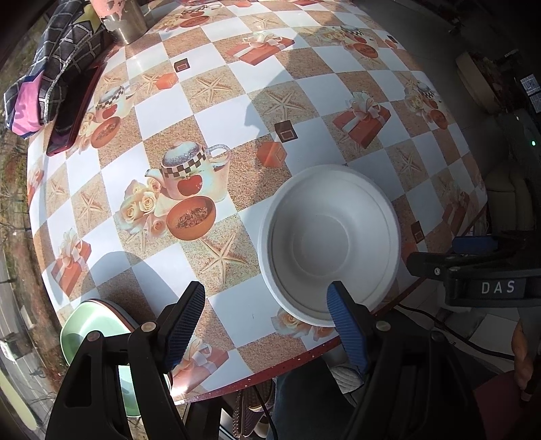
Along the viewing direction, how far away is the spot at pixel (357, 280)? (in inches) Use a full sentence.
Relative to the camera, the spot at pixel (357, 280) sits at a depth of 7 inches.
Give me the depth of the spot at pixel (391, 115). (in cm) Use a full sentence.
The distance from the camera to the spot at pixel (391, 115) is 22 centimeters.
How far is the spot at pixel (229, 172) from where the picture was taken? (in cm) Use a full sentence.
Along the camera's viewing axis, the spot at pixel (229, 172) is 20 centimeters out.
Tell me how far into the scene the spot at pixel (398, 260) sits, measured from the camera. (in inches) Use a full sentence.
The camera sees the spot at pixel (398, 260) at a depth of 7 inches.
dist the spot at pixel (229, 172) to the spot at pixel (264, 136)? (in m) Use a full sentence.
The direct distance between the spot at pixel (229, 172) and the spot at pixel (264, 136) works out to 0.05 meters.
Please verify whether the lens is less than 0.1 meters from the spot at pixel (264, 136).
no
